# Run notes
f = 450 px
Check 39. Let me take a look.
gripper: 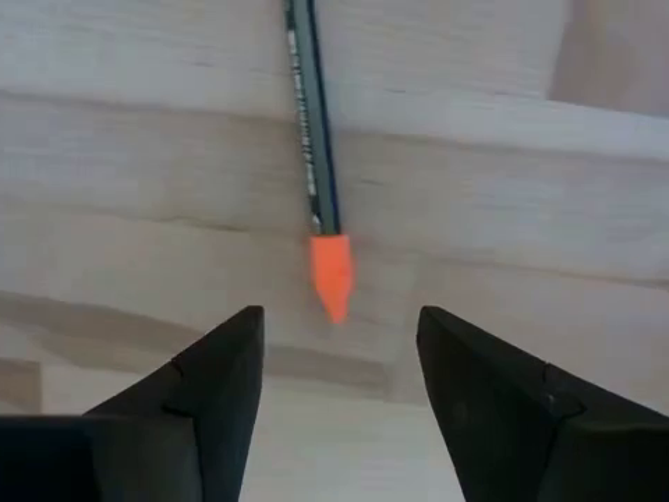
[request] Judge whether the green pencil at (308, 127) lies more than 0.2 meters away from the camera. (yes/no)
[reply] no
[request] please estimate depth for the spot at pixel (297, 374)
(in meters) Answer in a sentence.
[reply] The range from the camera to the spot at pixel (297, 374) is 0.139 meters.
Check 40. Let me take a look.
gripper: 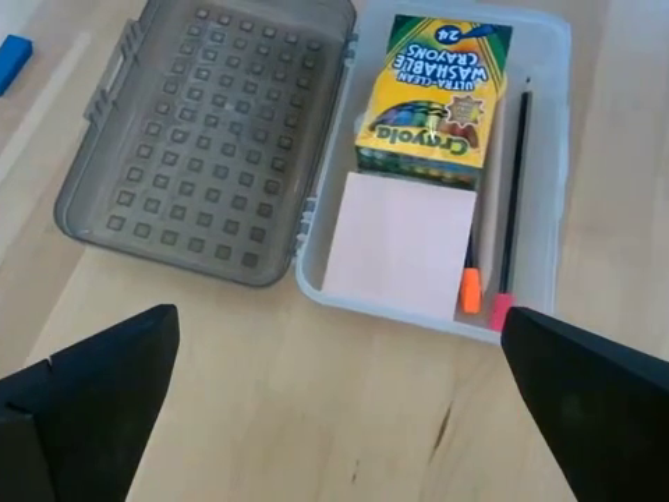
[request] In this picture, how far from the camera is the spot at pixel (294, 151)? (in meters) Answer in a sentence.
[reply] From the look of it, the spot at pixel (294, 151) is 0.290 meters from the camera.
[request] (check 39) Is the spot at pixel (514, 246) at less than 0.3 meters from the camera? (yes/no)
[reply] yes
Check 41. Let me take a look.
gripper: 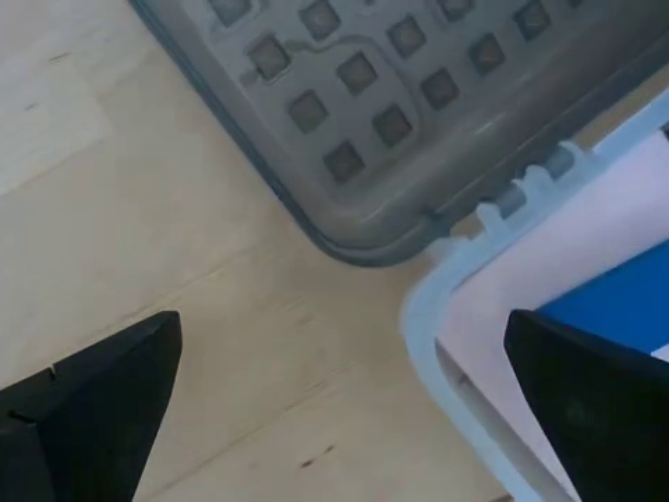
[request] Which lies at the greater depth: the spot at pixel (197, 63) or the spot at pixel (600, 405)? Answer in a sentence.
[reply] Between the spot at pixel (197, 63) and the spot at pixel (600, 405), the more distant from the lens is the spot at pixel (197, 63).
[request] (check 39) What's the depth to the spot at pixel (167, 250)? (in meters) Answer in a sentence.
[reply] The spot at pixel (167, 250) is at a depth of 0.126 meters.
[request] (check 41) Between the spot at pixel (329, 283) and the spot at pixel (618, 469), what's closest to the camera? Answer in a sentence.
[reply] Of the spot at pixel (329, 283) and the spot at pixel (618, 469), the shallower in depth is the spot at pixel (618, 469).
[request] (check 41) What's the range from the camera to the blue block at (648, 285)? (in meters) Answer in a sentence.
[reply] The scene depth at the blue block at (648, 285) is 0.119 meters.
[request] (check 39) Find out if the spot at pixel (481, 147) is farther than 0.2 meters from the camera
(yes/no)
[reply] no
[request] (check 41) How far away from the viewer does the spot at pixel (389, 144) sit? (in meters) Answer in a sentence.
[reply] The image puts the spot at pixel (389, 144) at a depth of 0.129 meters.
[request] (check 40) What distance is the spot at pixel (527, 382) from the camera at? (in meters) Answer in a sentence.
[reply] The distance between the lens and the spot at pixel (527, 382) is 0.101 meters.
